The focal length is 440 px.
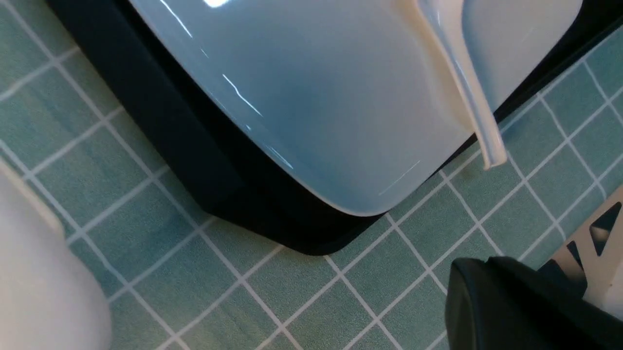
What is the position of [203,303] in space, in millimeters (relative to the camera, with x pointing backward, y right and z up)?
(-251, -62, -70)

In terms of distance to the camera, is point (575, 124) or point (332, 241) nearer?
point (332, 241)

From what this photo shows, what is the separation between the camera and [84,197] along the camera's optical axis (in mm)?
234

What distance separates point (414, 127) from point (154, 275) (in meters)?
0.175

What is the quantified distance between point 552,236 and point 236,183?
0.770 feet

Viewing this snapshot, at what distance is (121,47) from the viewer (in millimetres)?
214

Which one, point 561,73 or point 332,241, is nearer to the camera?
point 332,241

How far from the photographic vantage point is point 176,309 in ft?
0.810

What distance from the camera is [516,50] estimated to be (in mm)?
282

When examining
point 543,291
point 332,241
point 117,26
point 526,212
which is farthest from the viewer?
point 526,212

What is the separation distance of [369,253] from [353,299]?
0.031m

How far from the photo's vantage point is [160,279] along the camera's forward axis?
0.244 meters

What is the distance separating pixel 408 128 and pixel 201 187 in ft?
0.427

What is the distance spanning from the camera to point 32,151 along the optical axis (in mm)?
228

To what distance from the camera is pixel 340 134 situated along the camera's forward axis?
26.1 centimetres

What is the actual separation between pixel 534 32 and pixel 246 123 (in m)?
0.196

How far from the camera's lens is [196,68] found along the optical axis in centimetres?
23.5

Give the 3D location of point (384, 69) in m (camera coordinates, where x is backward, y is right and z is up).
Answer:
(-0.271, 0.044, 0.069)

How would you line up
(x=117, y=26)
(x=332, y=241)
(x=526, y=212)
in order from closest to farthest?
(x=117, y=26), (x=332, y=241), (x=526, y=212)

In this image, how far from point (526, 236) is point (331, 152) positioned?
0.161 m

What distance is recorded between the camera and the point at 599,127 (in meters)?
0.328

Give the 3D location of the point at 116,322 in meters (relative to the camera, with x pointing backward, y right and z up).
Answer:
(-0.239, -0.106, -0.077)
